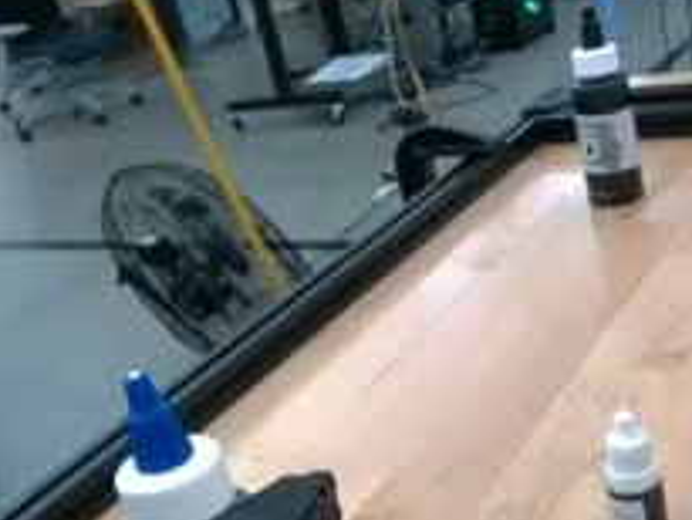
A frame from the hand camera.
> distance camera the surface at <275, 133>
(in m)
about 4.57 meters
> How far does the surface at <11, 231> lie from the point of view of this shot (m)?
about 4.08 meters
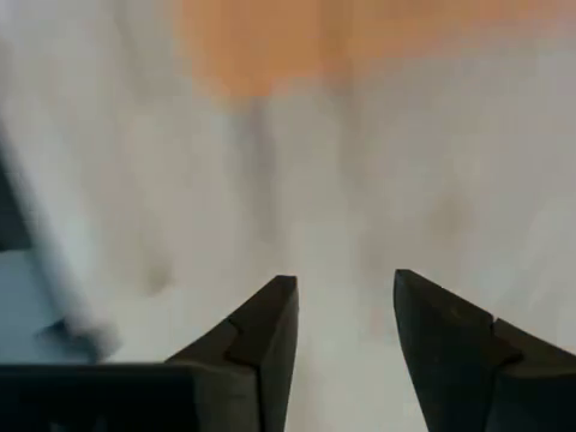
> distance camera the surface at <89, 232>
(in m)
about 0.28 meters
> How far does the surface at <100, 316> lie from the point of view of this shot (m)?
about 0.31 meters
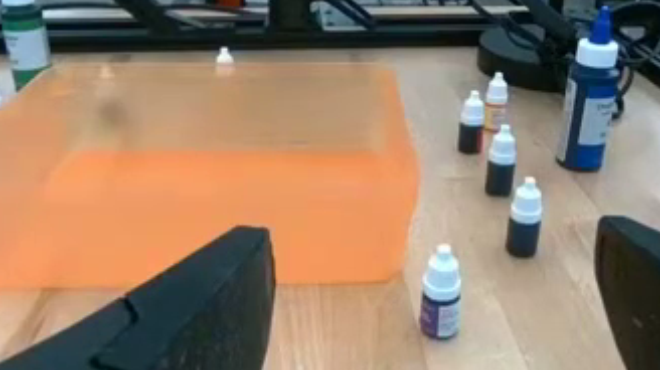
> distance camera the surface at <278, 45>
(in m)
about 0.73 meters
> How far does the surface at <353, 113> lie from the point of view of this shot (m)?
about 0.48 meters
